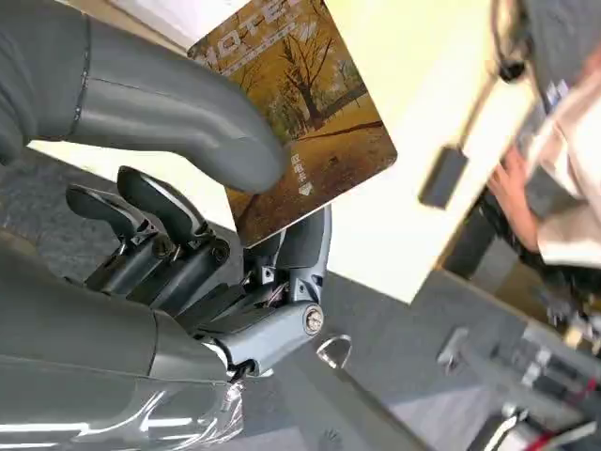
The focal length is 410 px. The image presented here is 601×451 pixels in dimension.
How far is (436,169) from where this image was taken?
1.556 feet

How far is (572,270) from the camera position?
1.909 meters

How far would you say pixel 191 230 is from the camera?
0.510ft

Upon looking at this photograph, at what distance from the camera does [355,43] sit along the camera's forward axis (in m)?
0.322

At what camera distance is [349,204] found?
0.411 metres
